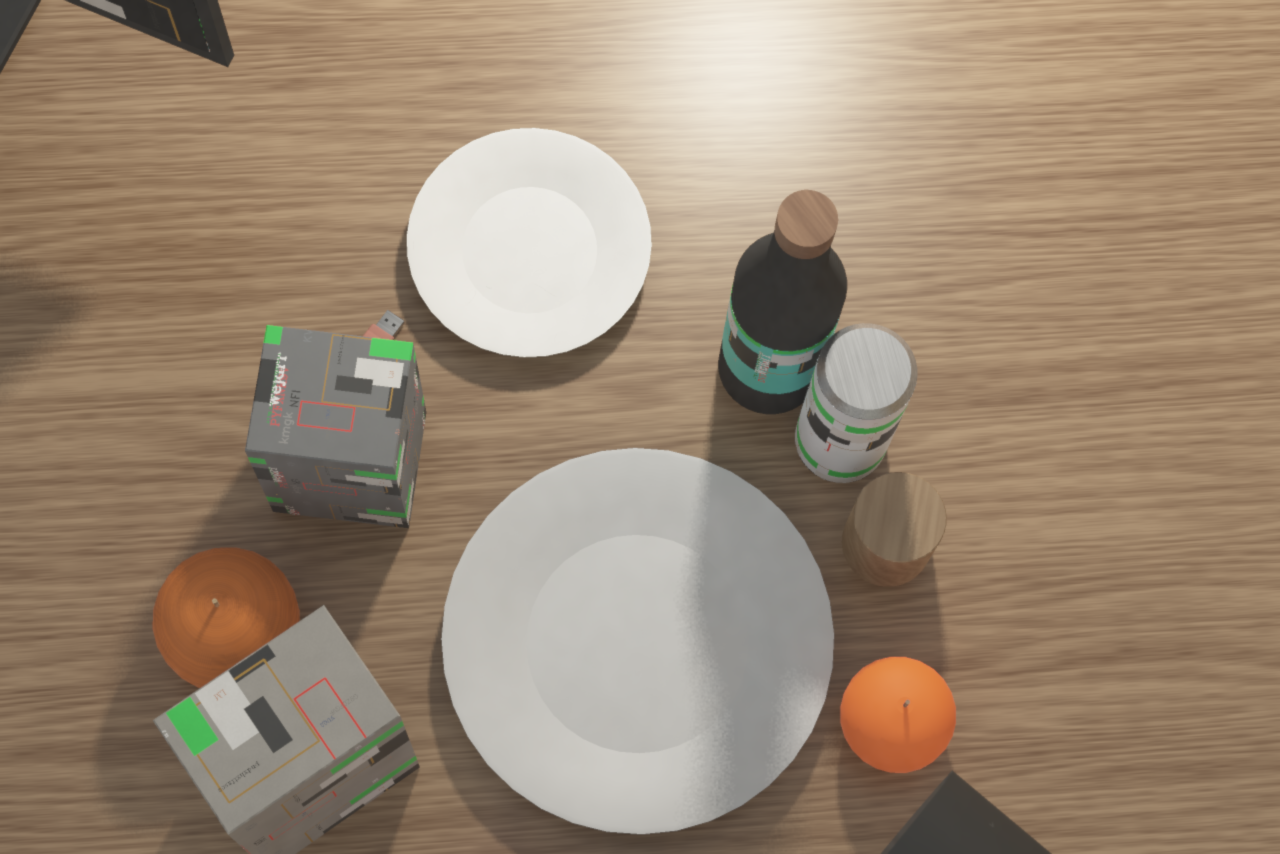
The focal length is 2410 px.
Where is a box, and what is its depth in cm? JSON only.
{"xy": [290, 739], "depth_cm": 116.2}
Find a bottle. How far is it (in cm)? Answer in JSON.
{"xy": [783, 307], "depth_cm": 123.9}
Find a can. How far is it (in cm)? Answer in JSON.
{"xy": [855, 402], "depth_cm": 125.3}
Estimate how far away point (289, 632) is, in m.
1.177
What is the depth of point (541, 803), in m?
1.301
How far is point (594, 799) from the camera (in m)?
1.308
